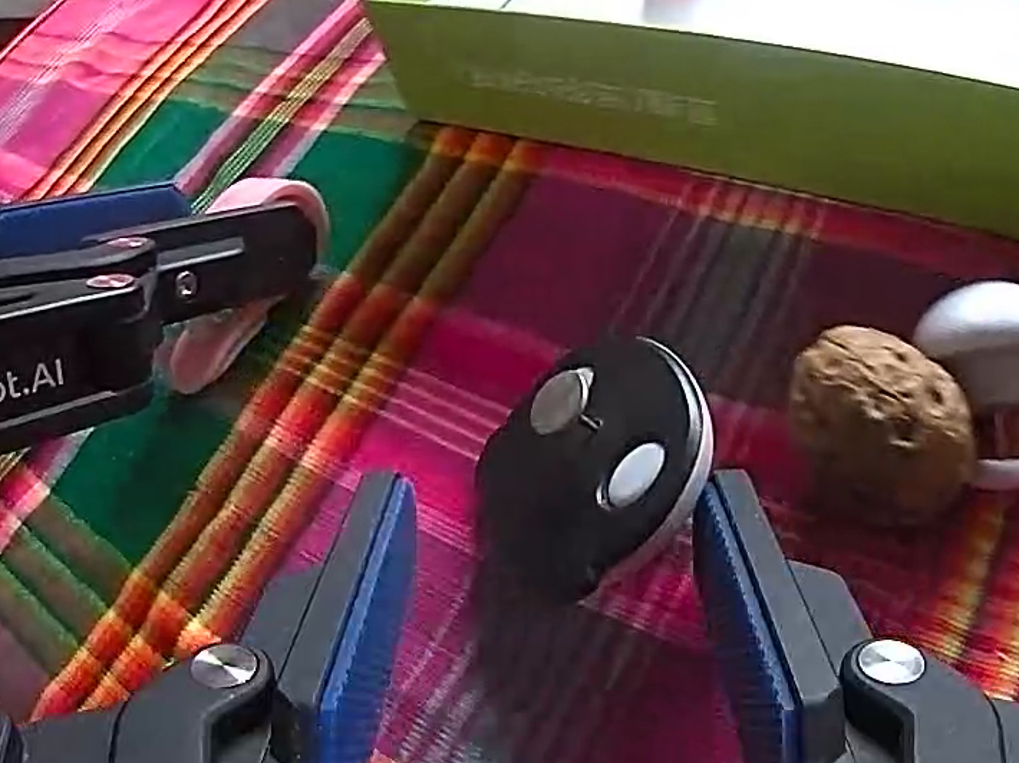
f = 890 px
Say which is nearer to the lens: the walnut or the green box.
Answer: the walnut
How much distance separates the camera from the black round disc in inches?
Answer: roughly 4.6 in
How far should the jaws open to grab the black round disc in inches?
Answer: roughly 1.5 in
